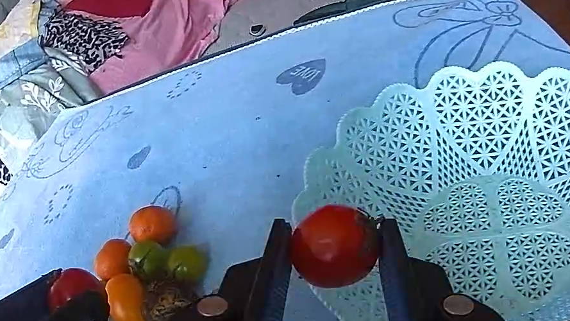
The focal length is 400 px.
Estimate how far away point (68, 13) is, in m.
1.420
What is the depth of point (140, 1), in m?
1.656
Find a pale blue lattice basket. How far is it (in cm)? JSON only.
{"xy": [547, 200], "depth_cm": 22.4}
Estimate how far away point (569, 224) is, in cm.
20.6
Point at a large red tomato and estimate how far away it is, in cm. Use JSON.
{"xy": [334, 250], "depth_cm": 11.0}
